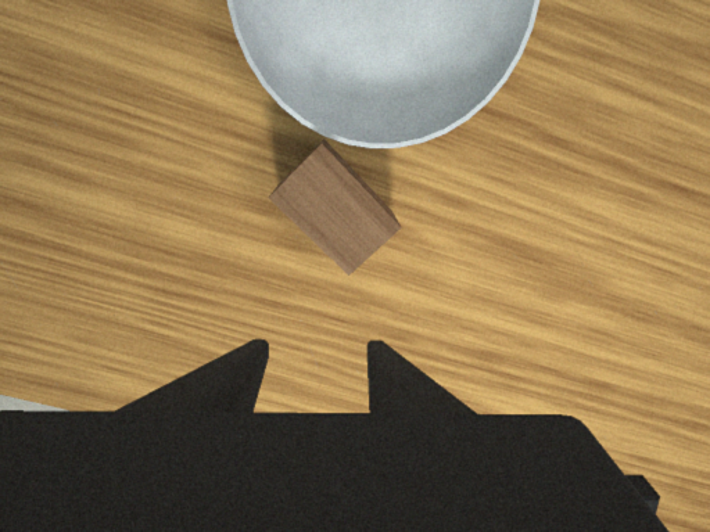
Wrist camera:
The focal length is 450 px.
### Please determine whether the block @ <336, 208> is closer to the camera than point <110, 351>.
yes

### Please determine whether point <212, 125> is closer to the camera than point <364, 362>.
yes

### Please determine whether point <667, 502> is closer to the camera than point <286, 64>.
no

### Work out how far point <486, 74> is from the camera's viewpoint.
about 11.4 inches

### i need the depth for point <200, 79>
about 12.2 inches

